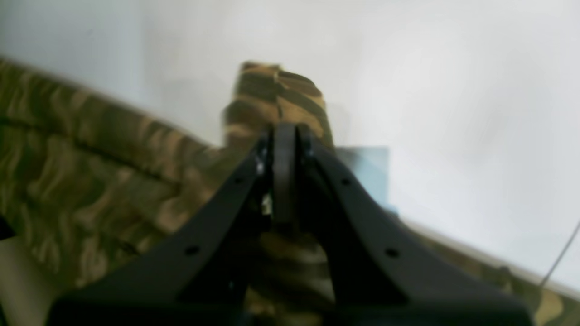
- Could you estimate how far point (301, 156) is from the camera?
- 3.9 in
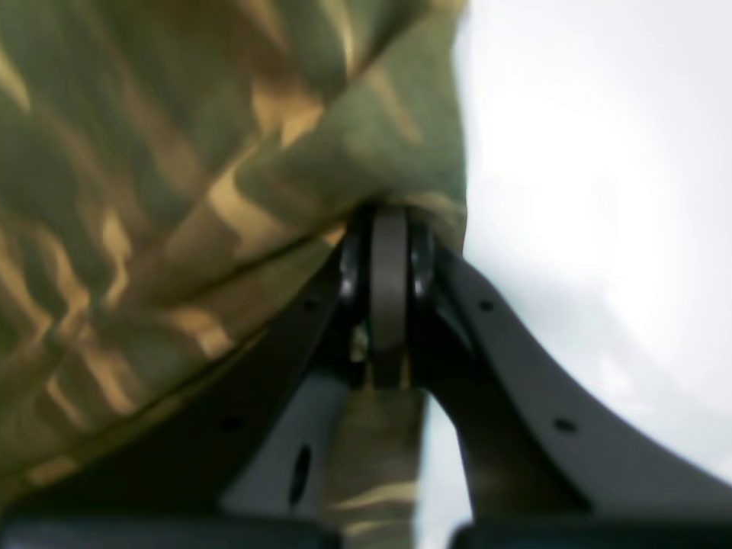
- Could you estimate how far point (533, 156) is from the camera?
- 3.7 in
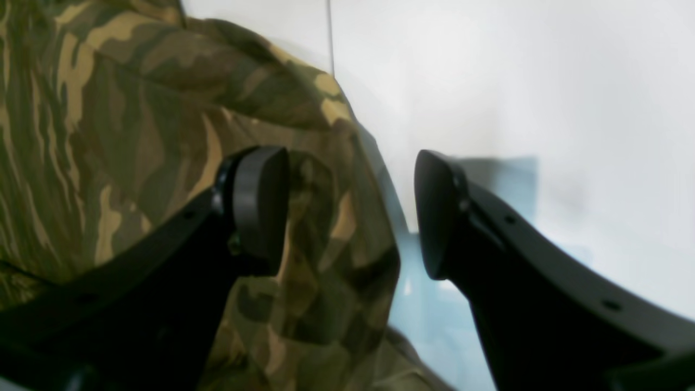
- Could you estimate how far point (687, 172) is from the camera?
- 3.8 in
